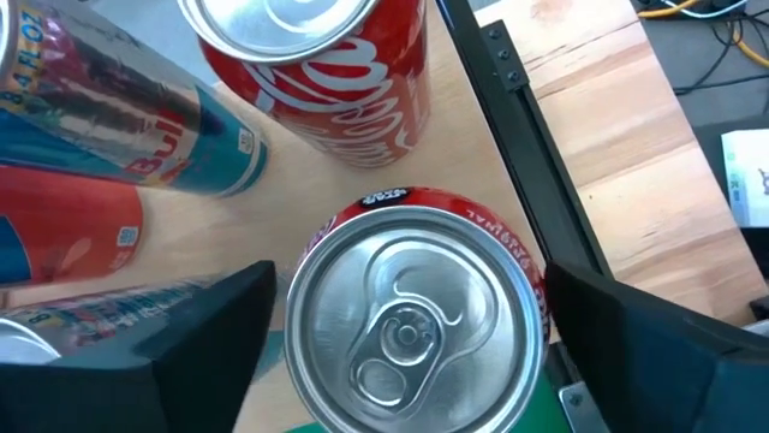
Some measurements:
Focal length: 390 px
**Find the gripper-frame vertical offset from the pointing axis to the lid at (260, 30).**
6.5 centimeters up

**Figure out the three-component gripper-frame offset to the red can at (325, 65).**
2.5 centimeters to the left, 5.7 centimeters up, 0.8 centimeters forward

**Give me the side offset to the lid at (260, 30), measured from the fingertips.**
4.0 centimeters to the left

**How much further along its pointing direction must the tool tip go to reach the level of the lid at (260, 30)?**
0.6 centimeters

